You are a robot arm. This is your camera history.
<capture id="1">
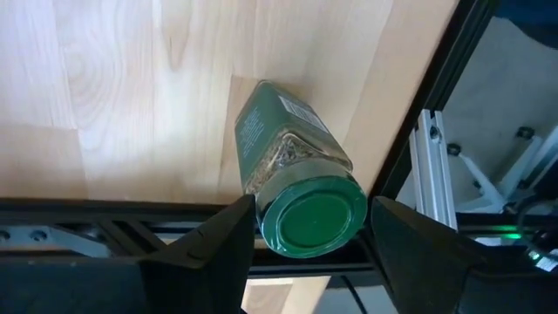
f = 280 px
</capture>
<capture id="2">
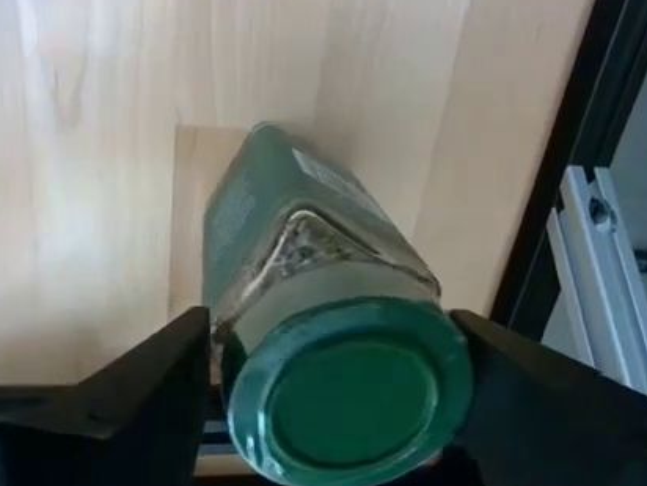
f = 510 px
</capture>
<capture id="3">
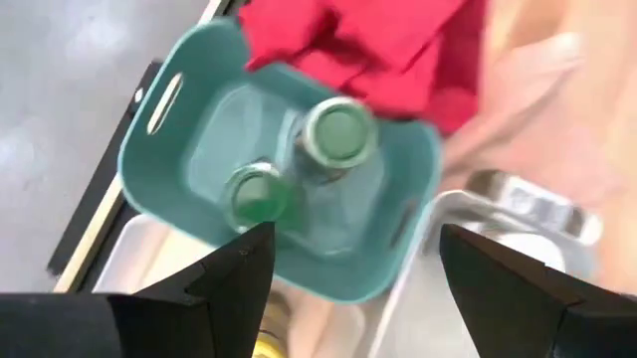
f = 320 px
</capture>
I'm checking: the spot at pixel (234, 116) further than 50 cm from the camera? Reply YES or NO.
NO.

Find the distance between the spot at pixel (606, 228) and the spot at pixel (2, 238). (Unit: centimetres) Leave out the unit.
150.0

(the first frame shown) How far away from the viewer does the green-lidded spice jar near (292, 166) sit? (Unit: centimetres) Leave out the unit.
11.6

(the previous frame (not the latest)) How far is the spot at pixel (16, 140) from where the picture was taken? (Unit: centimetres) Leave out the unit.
15.2

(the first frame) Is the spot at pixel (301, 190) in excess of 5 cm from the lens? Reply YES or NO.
YES.

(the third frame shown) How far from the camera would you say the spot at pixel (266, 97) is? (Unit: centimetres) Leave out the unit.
29.8

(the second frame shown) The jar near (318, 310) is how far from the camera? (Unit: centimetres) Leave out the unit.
8.2

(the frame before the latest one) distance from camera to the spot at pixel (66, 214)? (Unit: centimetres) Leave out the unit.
16.6

